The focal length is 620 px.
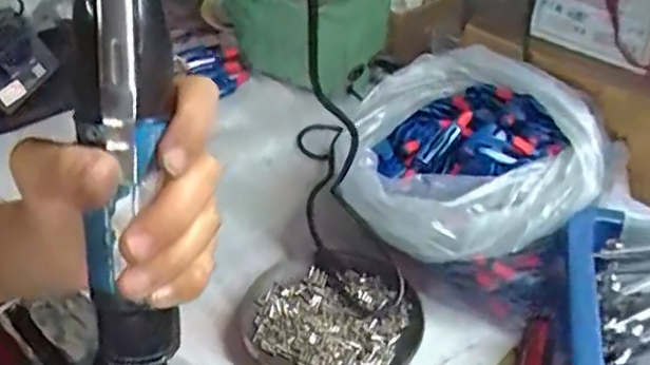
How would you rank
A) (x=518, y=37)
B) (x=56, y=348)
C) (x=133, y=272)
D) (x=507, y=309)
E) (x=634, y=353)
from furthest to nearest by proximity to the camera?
(x=518, y=37) > (x=507, y=309) > (x=56, y=348) > (x=634, y=353) > (x=133, y=272)

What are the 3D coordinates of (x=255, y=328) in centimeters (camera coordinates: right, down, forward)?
(-4.5, 9.5, 40.3)

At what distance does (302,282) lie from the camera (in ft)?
1.443

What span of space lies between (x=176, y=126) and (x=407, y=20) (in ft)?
1.928

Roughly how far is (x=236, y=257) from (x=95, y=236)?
215 millimetres

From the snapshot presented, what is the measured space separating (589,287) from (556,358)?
0.168ft

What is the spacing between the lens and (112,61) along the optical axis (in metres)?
0.220

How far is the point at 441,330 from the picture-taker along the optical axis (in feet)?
1.387

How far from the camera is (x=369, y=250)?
45.4 centimetres

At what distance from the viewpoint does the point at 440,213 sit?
15.94 inches

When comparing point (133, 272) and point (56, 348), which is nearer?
point (133, 272)

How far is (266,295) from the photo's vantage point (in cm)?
42.6

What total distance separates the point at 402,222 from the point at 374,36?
252mm

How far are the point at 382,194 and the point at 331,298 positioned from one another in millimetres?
81

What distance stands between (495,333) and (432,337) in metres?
0.043

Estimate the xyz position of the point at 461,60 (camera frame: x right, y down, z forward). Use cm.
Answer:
(11.3, -10.0, 51.2)

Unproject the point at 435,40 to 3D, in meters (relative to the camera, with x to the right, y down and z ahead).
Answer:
(0.130, -0.167, 0.732)

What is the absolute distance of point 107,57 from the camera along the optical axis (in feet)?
0.723

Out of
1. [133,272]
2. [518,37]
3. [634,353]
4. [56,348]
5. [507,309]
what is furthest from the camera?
[518,37]

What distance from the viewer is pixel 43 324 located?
395 millimetres

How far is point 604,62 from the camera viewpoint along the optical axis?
518 mm

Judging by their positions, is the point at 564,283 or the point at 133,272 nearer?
the point at 133,272

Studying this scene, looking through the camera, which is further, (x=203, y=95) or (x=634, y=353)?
(x=634, y=353)
